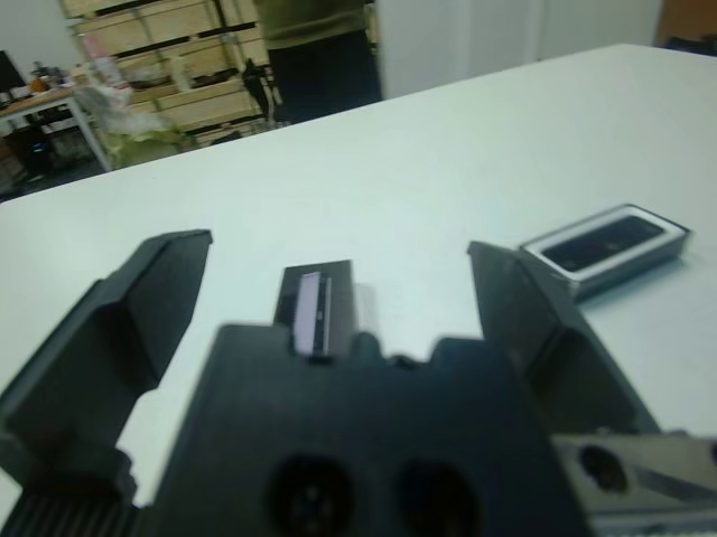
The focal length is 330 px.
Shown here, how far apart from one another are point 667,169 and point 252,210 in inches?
17.31

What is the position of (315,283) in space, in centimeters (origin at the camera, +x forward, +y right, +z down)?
(24.4, -2.0, 0.9)

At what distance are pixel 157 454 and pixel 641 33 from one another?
2.781 m

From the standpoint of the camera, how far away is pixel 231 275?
0.309m

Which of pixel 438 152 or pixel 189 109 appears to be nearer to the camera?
pixel 438 152

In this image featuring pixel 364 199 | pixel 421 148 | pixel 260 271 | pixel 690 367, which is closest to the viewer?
pixel 690 367

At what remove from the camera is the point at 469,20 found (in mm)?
2260

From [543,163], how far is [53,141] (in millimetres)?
4152

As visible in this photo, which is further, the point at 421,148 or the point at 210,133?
the point at 210,133

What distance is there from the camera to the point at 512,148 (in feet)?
1.332

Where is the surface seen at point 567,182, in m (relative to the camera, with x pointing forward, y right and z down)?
(0.332, 0.228, -0.089)

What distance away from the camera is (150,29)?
7.129 ft

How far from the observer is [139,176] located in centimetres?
55.3

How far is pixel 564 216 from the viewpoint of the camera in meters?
0.293

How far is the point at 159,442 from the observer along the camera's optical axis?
0.197 meters

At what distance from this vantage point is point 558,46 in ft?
7.378

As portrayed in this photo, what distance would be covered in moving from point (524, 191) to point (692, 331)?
18.6 centimetres

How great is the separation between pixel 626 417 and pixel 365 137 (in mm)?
516

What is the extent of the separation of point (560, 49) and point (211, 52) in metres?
2.420

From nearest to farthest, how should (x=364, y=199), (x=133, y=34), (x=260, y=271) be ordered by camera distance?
(x=260, y=271) → (x=364, y=199) → (x=133, y=34)

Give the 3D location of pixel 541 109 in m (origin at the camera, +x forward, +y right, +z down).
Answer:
(0.485, 0.295, -0.240)

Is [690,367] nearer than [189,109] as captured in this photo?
Yes

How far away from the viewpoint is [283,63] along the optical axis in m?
1.013
